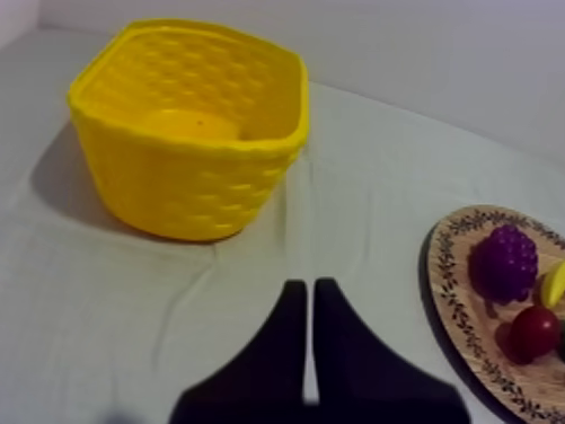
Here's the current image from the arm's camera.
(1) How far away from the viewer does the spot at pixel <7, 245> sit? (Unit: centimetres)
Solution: 31.0
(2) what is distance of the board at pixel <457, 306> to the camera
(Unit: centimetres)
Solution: 37.7
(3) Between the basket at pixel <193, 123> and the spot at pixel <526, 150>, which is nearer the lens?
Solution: basket at pixel <193, 123>
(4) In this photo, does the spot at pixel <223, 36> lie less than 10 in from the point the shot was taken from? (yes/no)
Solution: no
